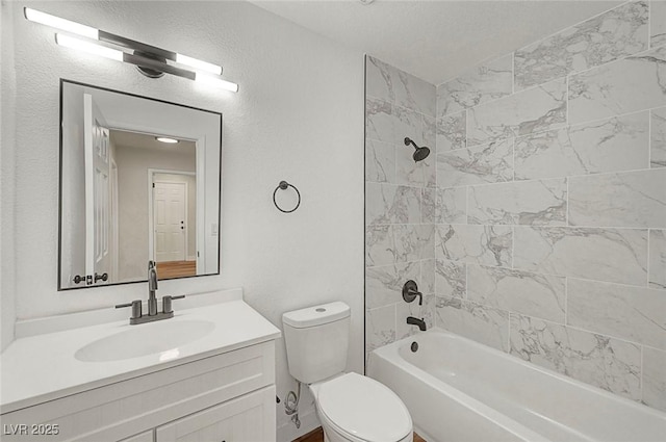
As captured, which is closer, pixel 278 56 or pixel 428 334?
pixel 278 56

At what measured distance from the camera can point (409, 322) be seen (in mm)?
2277

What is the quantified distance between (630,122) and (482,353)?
167 cm

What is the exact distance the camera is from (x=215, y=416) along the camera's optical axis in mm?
1036

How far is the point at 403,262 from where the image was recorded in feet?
7.46

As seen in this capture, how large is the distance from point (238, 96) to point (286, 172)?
47cm

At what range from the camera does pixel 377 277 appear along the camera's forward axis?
212 centimetres

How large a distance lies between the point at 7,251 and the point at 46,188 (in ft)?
0.84

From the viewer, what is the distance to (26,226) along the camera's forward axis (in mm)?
1088

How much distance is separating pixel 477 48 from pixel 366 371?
2.39 m

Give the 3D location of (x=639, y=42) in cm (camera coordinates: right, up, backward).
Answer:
(159, 93, -151)

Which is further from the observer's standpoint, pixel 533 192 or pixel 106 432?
pixel 533 192

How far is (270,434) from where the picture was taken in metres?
1.16

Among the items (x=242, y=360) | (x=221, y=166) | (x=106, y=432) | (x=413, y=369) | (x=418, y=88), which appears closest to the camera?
(x=106, y=432)

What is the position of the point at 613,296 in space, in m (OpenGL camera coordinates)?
(1.53, -0.42, -1.58)

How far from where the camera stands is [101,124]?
4.05 feet

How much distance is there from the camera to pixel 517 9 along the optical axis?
5.29ft

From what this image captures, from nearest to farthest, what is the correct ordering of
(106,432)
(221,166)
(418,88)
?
(106,432) < (221,166) < (418,88)

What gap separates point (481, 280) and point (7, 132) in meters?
2.66

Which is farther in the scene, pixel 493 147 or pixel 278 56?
pixel 493 147

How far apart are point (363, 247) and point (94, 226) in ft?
4.91

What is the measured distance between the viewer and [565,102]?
1.76 m

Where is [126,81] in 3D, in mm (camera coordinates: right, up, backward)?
(-906, 611, -1271)
